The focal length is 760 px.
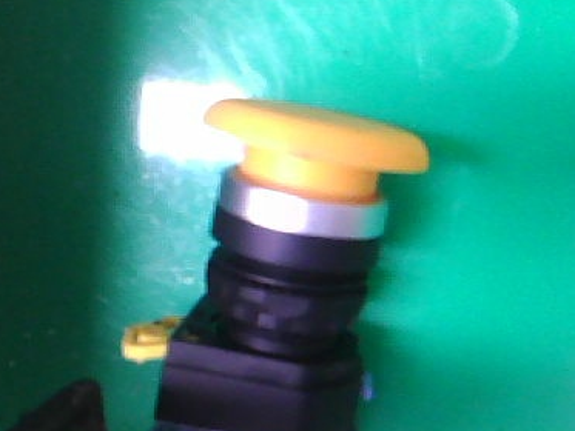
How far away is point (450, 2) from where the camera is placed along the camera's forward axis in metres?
0.150

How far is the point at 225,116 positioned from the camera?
122 millimetres

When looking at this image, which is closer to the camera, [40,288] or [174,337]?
[174,337]

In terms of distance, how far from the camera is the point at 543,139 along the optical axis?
15.0 centimetres

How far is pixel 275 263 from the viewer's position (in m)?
0.122

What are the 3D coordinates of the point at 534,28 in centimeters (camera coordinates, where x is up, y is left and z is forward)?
(3.7, -4.9, 14.9)

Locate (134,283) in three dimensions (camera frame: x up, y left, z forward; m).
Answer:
(-0.014, 0.030, 0.156)

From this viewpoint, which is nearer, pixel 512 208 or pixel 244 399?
pixel 244 399

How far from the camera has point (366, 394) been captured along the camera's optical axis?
0.137m

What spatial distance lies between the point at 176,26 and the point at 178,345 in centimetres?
6.4

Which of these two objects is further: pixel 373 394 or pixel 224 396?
pixel 373 394

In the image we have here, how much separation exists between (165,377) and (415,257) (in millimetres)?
56

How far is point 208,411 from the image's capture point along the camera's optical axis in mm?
126

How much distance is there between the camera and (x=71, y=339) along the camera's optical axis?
0.517 ft

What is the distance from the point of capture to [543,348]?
153 millimetres

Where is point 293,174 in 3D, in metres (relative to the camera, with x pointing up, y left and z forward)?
(0.006, -0.001, 0.121)

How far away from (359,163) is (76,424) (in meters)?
0.055

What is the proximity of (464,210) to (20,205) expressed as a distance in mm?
88

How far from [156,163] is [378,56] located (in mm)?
49

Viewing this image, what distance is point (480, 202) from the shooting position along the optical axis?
152mm

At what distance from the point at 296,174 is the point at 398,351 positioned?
0.053m
